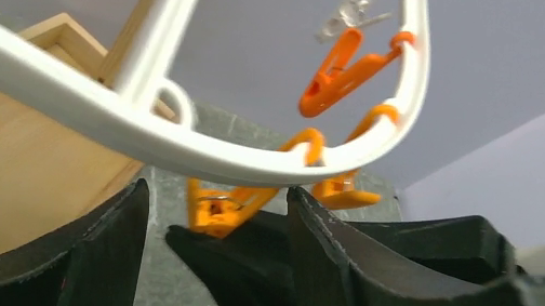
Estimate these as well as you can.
Input: hmm, the orange clothespin near (335,80)... left of my hand or right?
Output: Right, as far as I can tell.
Input: Would the gripper still be short of the orange clothespin near (335,80) after advancing 9.8 in in the direction it points?
Output: No
